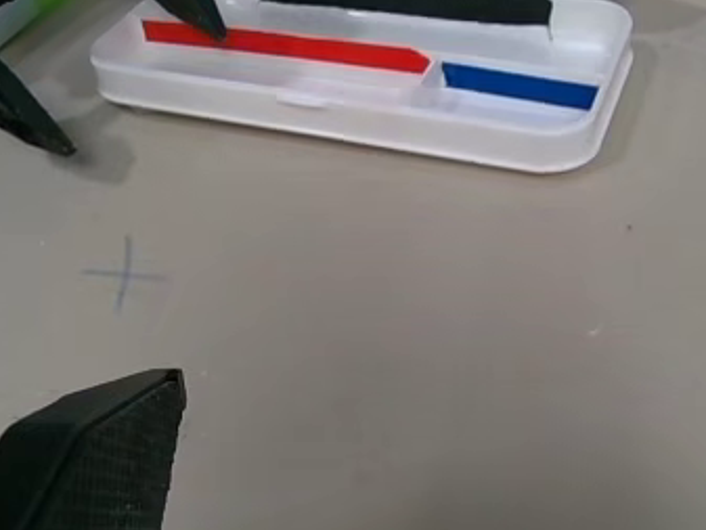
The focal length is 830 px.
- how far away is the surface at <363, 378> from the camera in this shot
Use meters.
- Maybe 0.227 m.
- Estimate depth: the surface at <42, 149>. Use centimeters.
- I'd estimate 31.5 cm.
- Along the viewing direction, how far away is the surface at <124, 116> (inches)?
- Its depth is about 13.6 in.
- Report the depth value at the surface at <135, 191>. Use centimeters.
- Depth: 30.8 cm.
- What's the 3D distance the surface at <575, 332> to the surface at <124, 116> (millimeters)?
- Best guess: 210 mm.
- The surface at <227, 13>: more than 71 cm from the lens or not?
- no
